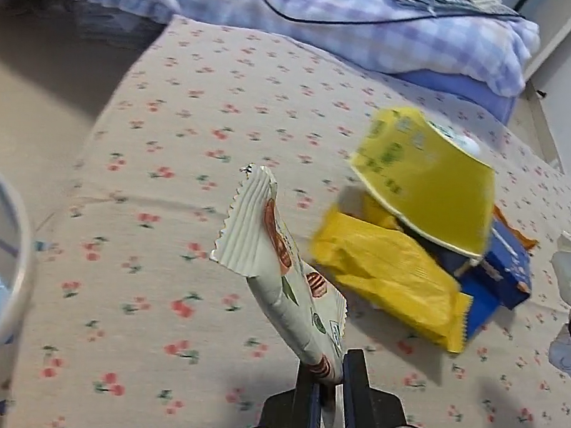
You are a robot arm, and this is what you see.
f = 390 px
Would a small pan to the right move the yellow wrapper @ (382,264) closer to the edge of the picture?
(A) no
(B) yes
(A)
Which way in the image would the yellow wrapper need to slide to cover the white nut snack packet @ (284,295), left or right?
(A) right
(B) left
(B)
If a depth map placed the yellow wrapper at the distance where the white nut snack packet @ (284,295) really is, would the mapped distance for the yellow wrapper be too high or too low?
(A) too high
(B) too low
(B)
If the rule is 'grab the white nut snack packet @ (284,295) unless it is farther from the camera than the yellow wrapper', should the white nut snack packet @ (284,295) be grabbed?
(A) no
(B) yes
(B)
